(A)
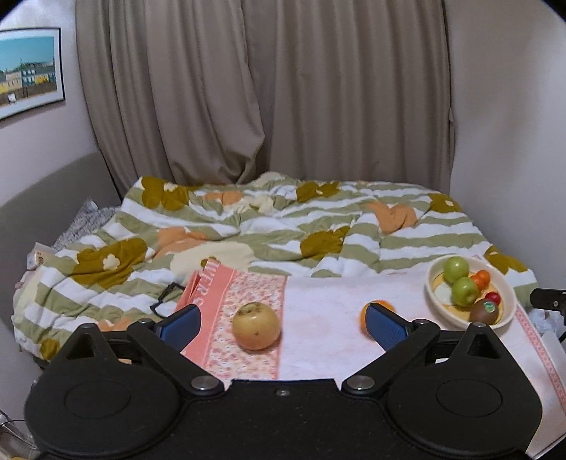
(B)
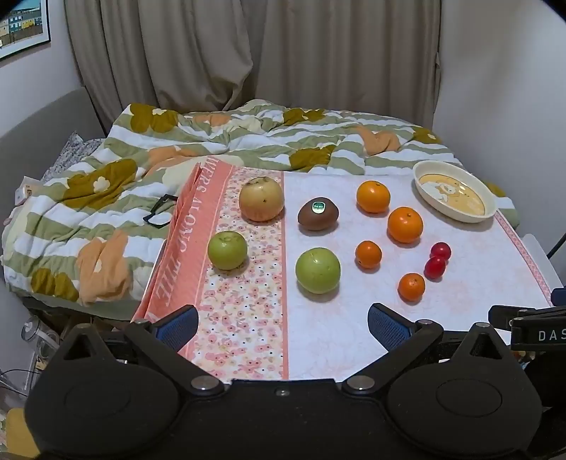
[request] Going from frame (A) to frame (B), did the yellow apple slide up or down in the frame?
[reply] up
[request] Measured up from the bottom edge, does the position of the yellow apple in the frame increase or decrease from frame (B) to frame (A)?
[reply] decrease
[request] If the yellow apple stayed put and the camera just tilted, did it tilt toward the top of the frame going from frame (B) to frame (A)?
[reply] yes
